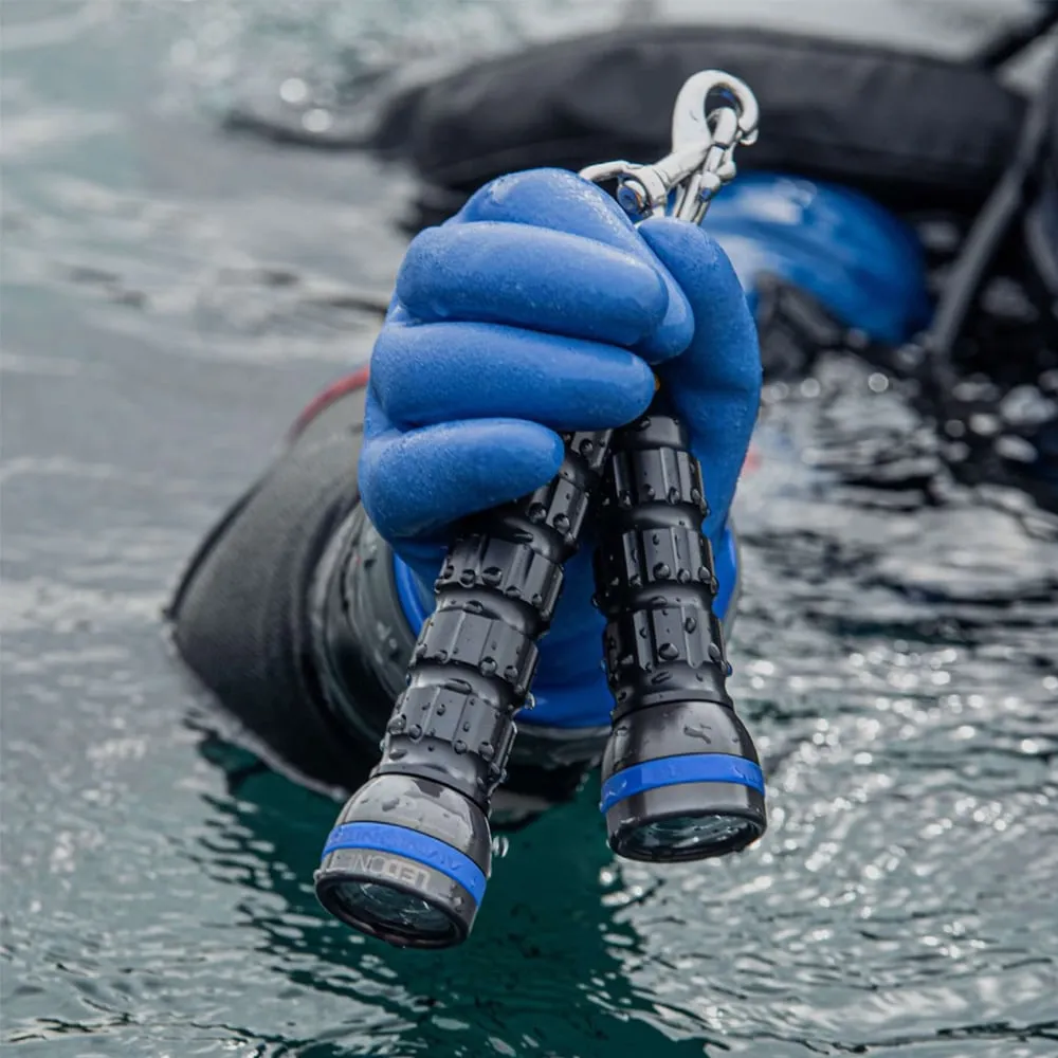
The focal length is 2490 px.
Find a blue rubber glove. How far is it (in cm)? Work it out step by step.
Pixel: (542, 372)
Edge pixels: (525, 719), (609, 199)
Size in the image = √((609 − 525)² + (719 − 199)²) = 527 px
True size ≈ 13.7 cm
Depth = focal length × true size ÷ size in the image = 2490 × 13.7 ÷ 527 = 64.7 cm
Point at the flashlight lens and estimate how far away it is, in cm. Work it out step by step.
Pixel: (689, 837)
Edge pixels: (624, 843), (755, 830)
Size in the image = √((755 − 624)² + (843 − 830)²) = 132 px
True size ≈ 3.3 cm
Depth = focal length × true size ÷ size in the image = 2490 × 3.3 ÷ 132 = 62.2 cm
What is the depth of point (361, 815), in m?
0.59
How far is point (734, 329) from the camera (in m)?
0.69
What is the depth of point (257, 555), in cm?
85.3
